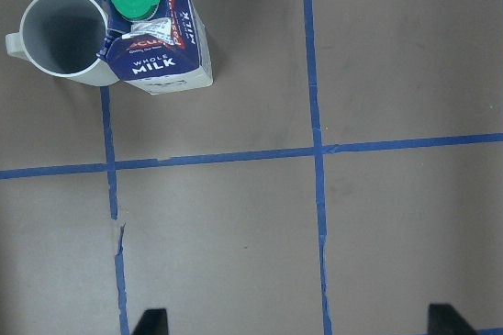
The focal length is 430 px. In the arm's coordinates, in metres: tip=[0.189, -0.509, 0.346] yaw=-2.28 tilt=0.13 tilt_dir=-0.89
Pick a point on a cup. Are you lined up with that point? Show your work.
Cup: at (62, 30)
Spot straight below the gripper: (268, 213)
Offset right in the image: about -0.221 m
Offset up in the image: about 0.208 m
Image right, in the arm's axes = (cos(yaw), sin(yaw)) = (cos(-2.28), sin(-2.28)) = (-0.651, -0.759)
Image up, in the arm's axes = (-sin(yaw), cos(yaw)) = (0.759, -0.651)
Move = offset right * image right + offset up * image up = -0.221 * (-0.651, -0.759) + 0.208 * (0.759, -0.651) = (0.302, 0.032) m
New position = tip + move = (0.189, -0.509) + (0.302, 0.032) = (0.491, -0.477) m
Length of the move = sqrt(0.302^2 + 0.032^2) = 0.304 m
Lined up (within 0.02 m)? 0.304 >= 0.02, so no
